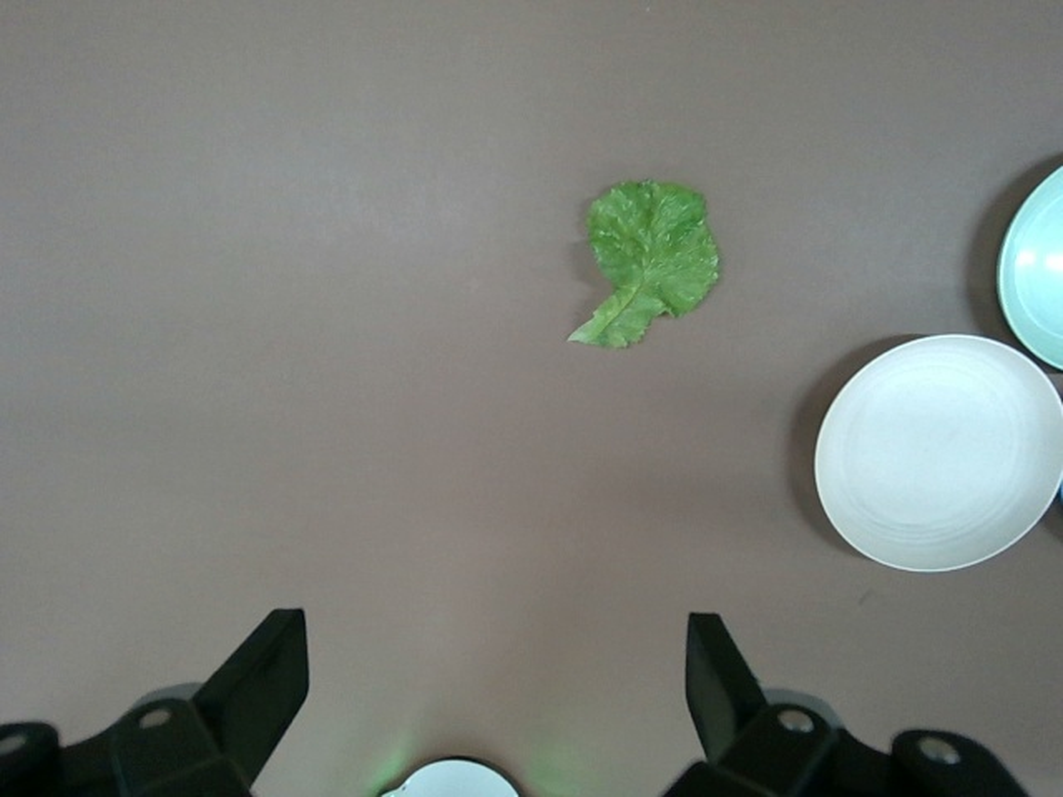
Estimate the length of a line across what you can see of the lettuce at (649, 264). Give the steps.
True size: about 14.2 cm
Endpoints: (639, 338), (662, 182)
Size in pixels = sqrt((662 - 639)^2 + (338 - 182)^2) = 158 px
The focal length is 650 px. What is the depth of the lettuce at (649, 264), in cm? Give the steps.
Depth = focal length * true size / size in pixels = 650 * 14.2 / 158 = 58.4 cm
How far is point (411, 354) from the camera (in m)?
0.62
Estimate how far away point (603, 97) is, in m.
0.57
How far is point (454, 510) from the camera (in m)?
0.65
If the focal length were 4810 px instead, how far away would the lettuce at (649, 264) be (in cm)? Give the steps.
Depth = focal length * true size / size in pixels = 4810 * 14.2 / 158 = 432.3 cm
